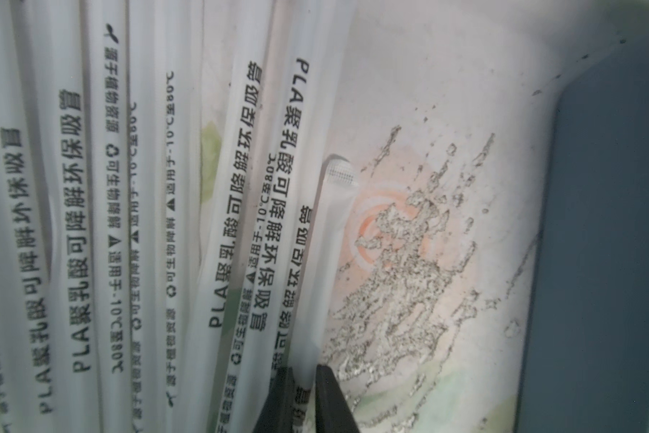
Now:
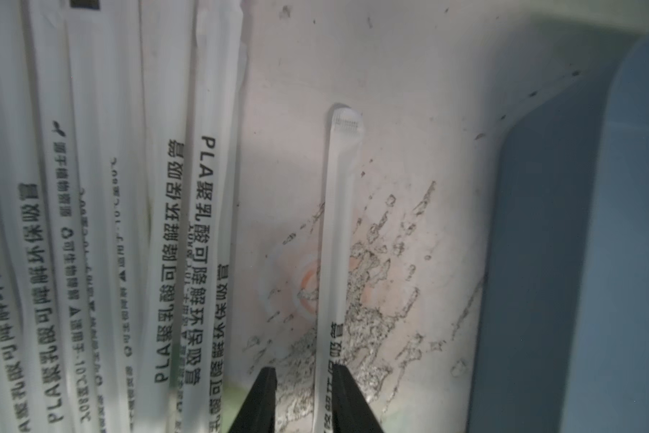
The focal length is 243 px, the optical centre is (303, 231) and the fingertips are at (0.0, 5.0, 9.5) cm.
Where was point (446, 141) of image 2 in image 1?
[506, 94]
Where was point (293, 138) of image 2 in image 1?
[359, 75]
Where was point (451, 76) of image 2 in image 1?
[512, 30]
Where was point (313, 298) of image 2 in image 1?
[371, 246]
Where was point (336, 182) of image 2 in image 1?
[400, 125]
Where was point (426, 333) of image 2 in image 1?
[481, 290]
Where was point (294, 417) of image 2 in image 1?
[346, 377]
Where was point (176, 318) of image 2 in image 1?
[239, 258]
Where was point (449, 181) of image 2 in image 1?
[507, 134]
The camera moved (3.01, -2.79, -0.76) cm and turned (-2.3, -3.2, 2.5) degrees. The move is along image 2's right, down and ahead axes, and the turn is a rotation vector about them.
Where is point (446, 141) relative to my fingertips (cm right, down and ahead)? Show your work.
Match in image 1: (506, 94)
Lens distortion: small
With the camera's turn undone = (506, 94) rotated by (2.3, 3.2, -2.5) degrees = (529, 64)
Parallax in x = 529 - 446 = 83 px
Pixels from centre = 529 - 303 = 226 px
Depth = (focal length × move right - pixels from centre × move ahead) / parallax = (243 × 3.01 - 226 × (-0.76)) / 83 = (731.43 - (-171.76)) / 83 = 903.19 / 83 = 10.9 cm
Right of the camera ≈ 6.5 cm
Down from the camera ≈ -3.8 cm
From the fingertips = (right, down, depth) - fingertips = (6.5, -3.8, 10.9) - (0.0, 5.0, 9.5) = (6.5, -8.8, 1.4) cm
Between the fingers? no
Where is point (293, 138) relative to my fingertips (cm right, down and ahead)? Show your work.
Match in image 1: (359, 75)
Lens distortion: small
With the camera's turn undone = (359, 75) rotated by (2.3, 3.2, -2.5) degrees = (368, 56)
Parallax in y = 56 - 138 = -82 px
Pixels from centre = 56 - 231 = -175 px
Depth = (focal length × move down - pixels from centre × move ahead) / parallax = (243 × (-2.79) - (-175) × (-0.76)) / (-82) = (-677.97 - 133) / (-82) = -810.97 / (-82) = 9.9 cm
Right of the camera ≈ -0.4 cm
Down from the camera ≈ -3.5 cm
From the fingertips = (right, down, depth) - fingertips = (-0.4, -3.5, 9.9) - (0.0, 5.0, 9.5) = (-0.4, -8.5, 0.4) cm
Between the fingers? no
